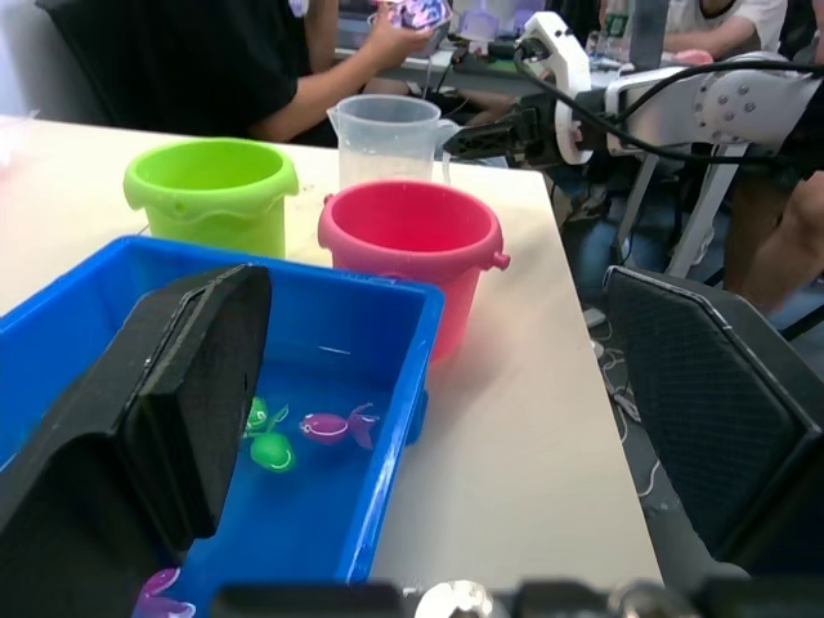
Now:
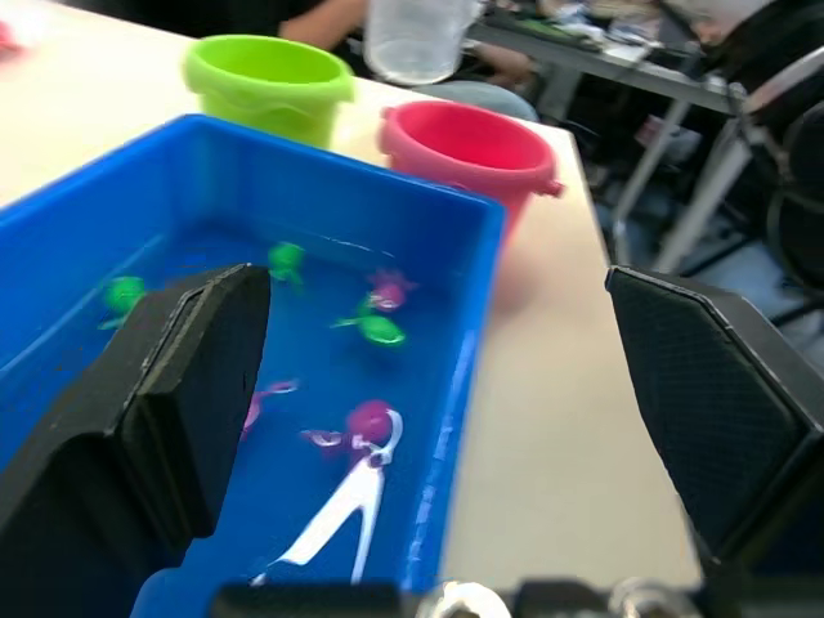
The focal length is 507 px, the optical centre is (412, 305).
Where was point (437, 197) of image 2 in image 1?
[372, 291]
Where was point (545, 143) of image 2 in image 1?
[491, 212]
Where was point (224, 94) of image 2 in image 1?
[161, 209]
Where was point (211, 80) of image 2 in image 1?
[148, 197]
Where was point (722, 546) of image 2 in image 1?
on the gripper
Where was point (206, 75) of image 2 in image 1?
[142, 192]
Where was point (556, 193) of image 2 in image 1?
[504, 266]
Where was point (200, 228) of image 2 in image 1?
hidden
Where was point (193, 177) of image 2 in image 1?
[133, 297]
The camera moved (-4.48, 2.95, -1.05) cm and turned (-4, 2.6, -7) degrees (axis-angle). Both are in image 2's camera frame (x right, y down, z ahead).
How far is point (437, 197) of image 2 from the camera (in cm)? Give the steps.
Same point in image 1: (372, 291)
Lens distortion: small
Corrected for the turn = (372, 291) rotated by (4, -2.6, 7) degrees = (353, 249)
Parallax in x = 353 - 437 = -84 px
Pixels from centre = 353 - 412 = -59 px
Depth = (focal length * move right - pixels from centre * move ahead) / parallax = (507 * (-4.48) - (-59) * (-1.05)) / (-84) = (-2271.36 - 61.95) / (-84) = -2333.31 / (-84) = 27.8 cm
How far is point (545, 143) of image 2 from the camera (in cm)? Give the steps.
Same point in image 1: (491, 212)
Lens distortion: small
Corrected for the turn = (491, 212) rotated by (4, -2.6, 7) degrees = (482, 185)
Parallax in x = 482 - 545 = -63 px
Pixels from centre = 482 - 412 = 70 px
Depth = (focal length * move right - pixels from centre * move ahead) / parallax = (507 * (-4.48) - 70 * (-1.05)) / (-63) = (-2271.36 - (-73.5)) / (-63) = -2197.86 / (-63) = 34.9 cm
